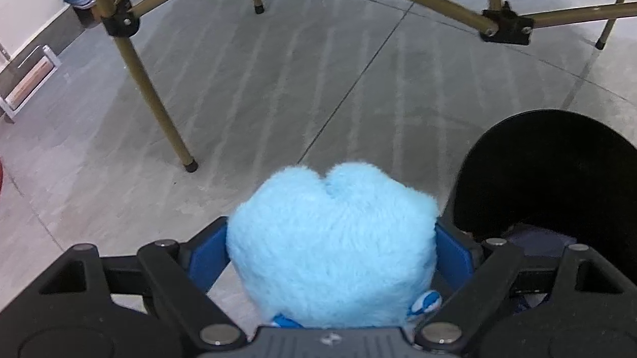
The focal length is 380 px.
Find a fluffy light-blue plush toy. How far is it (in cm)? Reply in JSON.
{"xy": [335, 244], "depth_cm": 11.1}
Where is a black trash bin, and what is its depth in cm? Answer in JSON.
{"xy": [563, 168], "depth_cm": 33.6}
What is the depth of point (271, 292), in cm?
10.8
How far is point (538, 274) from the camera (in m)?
0.082
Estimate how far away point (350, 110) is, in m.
0.662
